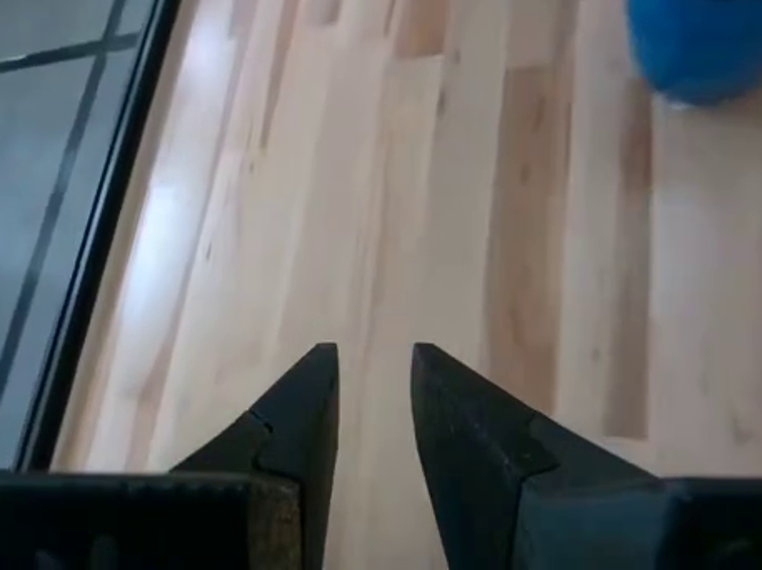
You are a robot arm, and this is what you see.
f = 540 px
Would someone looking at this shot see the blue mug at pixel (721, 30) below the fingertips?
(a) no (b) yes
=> a
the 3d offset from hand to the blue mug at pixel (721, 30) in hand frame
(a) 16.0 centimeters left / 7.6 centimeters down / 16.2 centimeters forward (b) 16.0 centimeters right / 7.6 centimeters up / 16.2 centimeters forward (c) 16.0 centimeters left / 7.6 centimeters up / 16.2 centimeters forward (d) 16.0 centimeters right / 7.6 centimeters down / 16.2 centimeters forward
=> b
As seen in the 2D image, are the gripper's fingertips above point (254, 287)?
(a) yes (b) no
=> b
